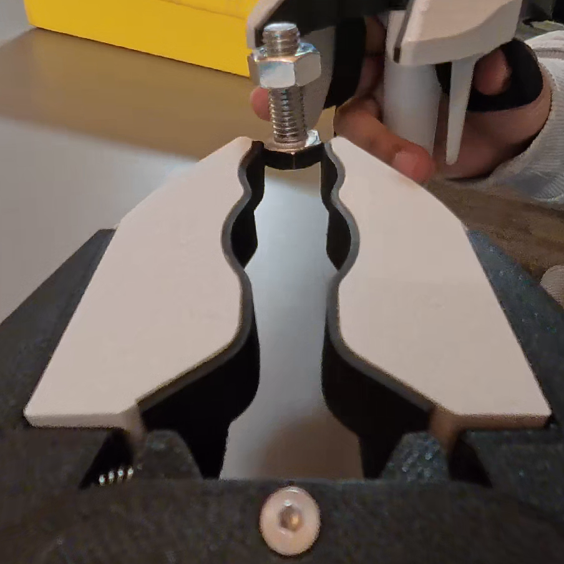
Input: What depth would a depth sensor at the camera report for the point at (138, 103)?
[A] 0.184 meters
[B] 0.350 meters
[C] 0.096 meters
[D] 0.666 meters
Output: B
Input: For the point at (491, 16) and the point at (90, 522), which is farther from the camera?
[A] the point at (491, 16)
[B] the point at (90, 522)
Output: A
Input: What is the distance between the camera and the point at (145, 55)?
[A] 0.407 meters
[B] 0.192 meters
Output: A
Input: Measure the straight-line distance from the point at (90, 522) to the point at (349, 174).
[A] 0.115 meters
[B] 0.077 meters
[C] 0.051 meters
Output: B
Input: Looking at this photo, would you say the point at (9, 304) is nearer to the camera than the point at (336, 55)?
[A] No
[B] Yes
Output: A
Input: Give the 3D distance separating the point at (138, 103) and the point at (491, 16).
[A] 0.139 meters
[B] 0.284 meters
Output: B
